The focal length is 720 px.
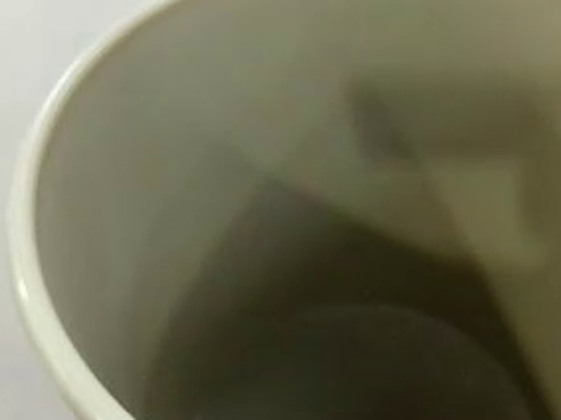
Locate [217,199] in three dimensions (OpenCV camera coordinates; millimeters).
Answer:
(-11, -2, 122)

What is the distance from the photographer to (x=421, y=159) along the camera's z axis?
12.6cm

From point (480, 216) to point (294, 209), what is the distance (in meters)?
0.03

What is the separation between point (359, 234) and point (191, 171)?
0.128 feet

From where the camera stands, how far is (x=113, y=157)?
99 millimetres

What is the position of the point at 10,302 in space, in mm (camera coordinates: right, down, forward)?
(-94, 33, 241)

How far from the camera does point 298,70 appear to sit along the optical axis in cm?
11.8

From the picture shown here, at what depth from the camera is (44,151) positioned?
0.270 ft

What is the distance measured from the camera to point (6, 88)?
0.31m

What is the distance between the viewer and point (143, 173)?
107mm

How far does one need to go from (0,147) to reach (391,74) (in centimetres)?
21.7

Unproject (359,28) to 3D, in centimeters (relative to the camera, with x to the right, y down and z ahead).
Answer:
(1.3, -3.0, 11.5)

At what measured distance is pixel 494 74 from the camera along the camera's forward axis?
4.39 inches

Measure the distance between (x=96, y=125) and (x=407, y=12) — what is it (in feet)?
0.17

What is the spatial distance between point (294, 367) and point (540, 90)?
85 mm

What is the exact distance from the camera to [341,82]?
4.73 inches

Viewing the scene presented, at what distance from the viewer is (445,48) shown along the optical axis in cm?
11.4
